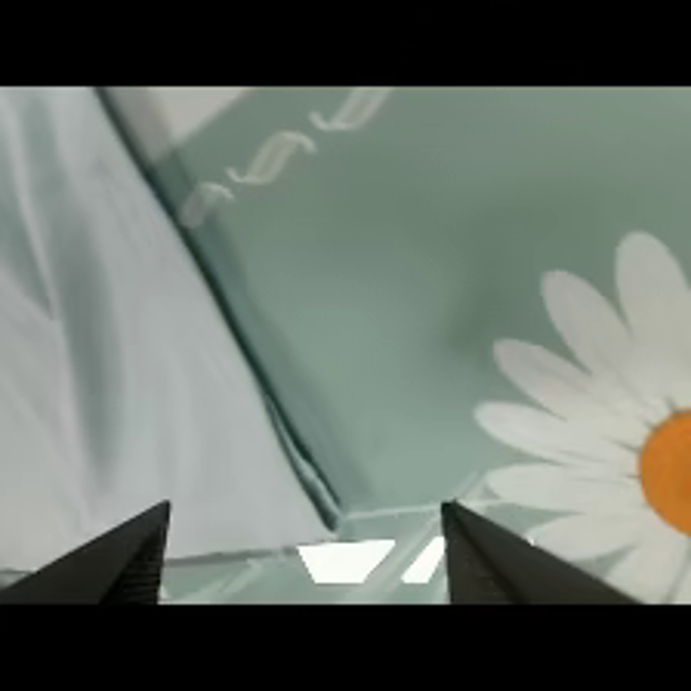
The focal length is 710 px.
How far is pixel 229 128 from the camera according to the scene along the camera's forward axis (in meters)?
0.23

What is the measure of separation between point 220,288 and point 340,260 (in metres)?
0.06

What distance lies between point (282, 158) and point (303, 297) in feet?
0.15

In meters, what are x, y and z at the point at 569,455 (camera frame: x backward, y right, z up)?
(-0.211, 0.080, -0.021)

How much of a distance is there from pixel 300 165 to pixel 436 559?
0.488 ft

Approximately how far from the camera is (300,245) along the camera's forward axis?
0.766 ft

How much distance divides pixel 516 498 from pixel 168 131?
171 millimetres

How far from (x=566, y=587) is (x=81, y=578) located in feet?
0.32

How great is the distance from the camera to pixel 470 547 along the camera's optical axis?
0.17 m

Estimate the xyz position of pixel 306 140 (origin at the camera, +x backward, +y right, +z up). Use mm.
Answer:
(-214, 2, 74)

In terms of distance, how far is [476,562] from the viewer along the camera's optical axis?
168 millimetres

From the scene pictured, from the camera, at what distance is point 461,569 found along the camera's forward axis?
17.9cm

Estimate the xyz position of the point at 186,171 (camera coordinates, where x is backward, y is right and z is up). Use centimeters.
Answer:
(-24.8, -4.0, 7.5)

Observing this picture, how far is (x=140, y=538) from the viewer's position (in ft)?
0.55

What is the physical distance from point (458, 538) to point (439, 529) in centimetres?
7.6

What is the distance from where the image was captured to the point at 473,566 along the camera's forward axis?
0.17 m

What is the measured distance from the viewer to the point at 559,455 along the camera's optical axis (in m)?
0.21

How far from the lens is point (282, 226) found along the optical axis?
234 millimetres
